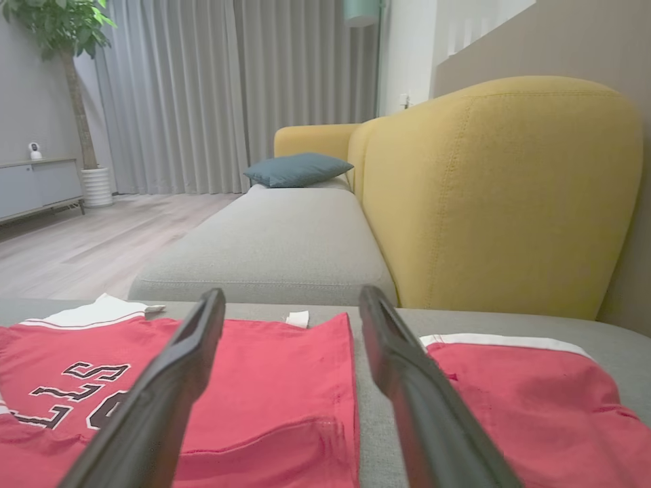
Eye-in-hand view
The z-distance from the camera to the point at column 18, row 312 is 17.0 in.
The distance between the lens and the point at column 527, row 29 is 35.6 in.
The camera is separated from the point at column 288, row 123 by 144.1 in.
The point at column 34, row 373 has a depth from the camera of 11.4 in.
